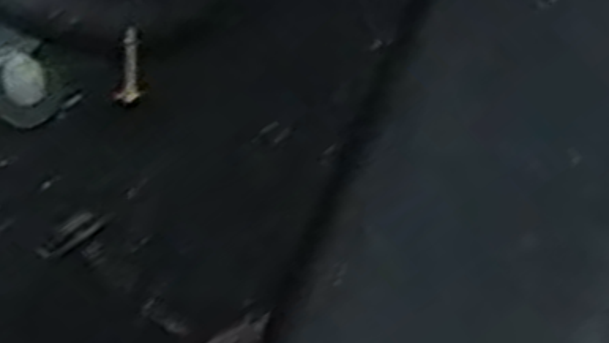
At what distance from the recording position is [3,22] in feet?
0.96

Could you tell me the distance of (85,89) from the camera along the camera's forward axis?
288 mm

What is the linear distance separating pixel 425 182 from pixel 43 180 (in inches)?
3.66

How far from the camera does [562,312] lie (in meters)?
0.23

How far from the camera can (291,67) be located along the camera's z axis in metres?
0.29

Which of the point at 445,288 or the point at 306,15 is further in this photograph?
the point at 306,15

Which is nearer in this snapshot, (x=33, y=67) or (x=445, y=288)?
(x=445, y=288)

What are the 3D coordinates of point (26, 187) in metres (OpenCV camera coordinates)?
(-0.064, 0.004, 0.278)

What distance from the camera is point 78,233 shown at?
0.27 m

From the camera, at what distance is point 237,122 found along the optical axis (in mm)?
284

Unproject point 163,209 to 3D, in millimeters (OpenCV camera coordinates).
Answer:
(-32, 9, 274)

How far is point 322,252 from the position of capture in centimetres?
24.6

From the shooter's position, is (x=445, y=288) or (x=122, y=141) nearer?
(x=445, y=288)

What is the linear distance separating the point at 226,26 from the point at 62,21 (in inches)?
1.57

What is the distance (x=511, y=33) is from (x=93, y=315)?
10.9cm

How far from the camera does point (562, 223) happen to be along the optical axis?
23.3cm

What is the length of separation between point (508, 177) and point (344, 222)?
0.114 ft

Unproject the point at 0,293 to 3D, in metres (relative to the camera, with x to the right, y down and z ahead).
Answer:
(-0.068, 0.027, 0.268)

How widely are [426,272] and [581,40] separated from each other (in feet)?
0.20

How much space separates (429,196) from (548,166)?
24 mm

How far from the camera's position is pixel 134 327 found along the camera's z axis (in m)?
0.26
